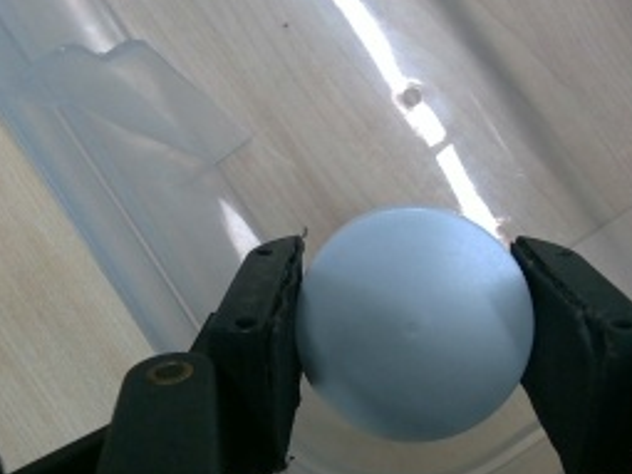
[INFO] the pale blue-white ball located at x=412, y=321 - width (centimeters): 3.7
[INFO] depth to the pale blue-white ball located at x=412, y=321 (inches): 3.2
